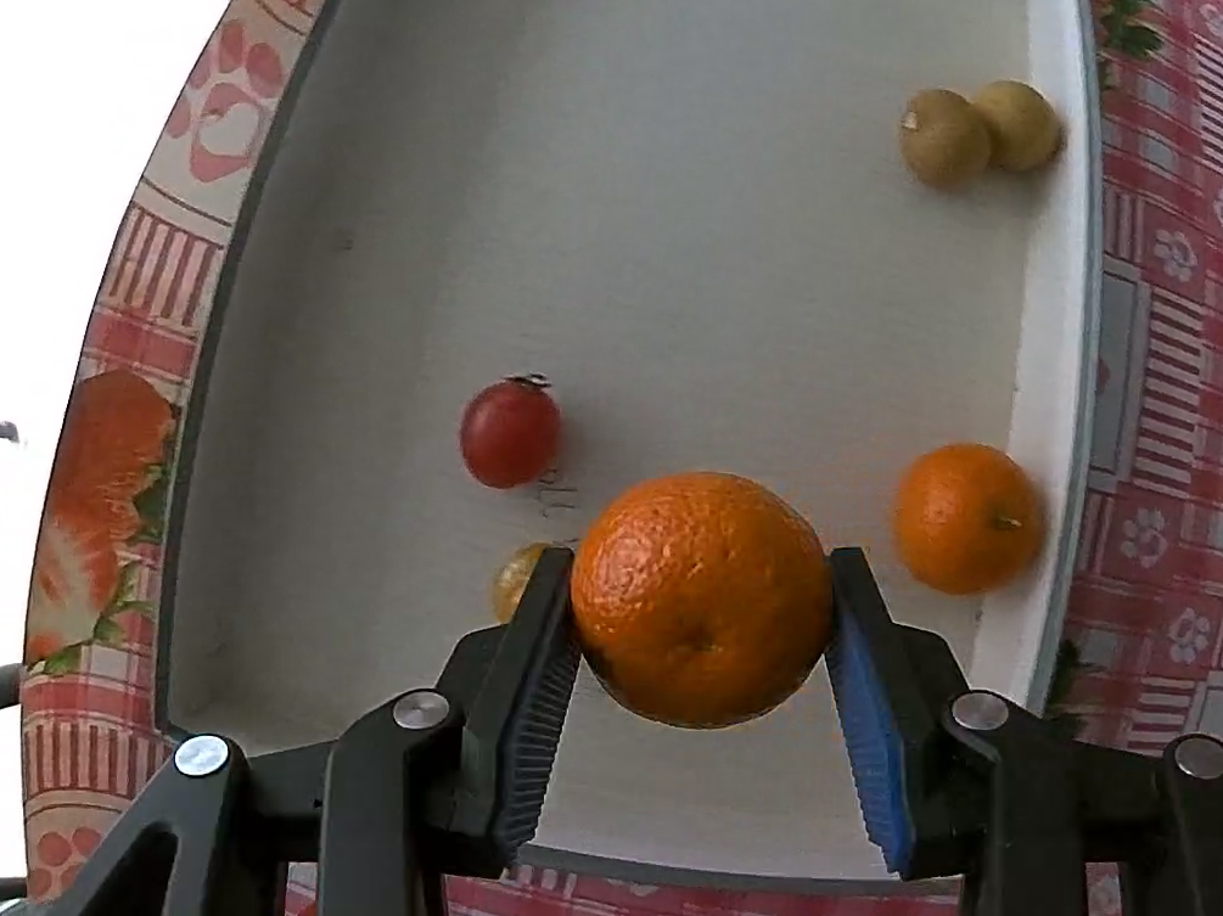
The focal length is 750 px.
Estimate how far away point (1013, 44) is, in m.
0.22
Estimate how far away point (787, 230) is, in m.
0.20
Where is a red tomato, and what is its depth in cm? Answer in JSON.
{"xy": [510, 433], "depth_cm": 16.7}
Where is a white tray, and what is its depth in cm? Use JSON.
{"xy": [1080, 178], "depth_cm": 18.9}
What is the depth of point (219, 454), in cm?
16.1
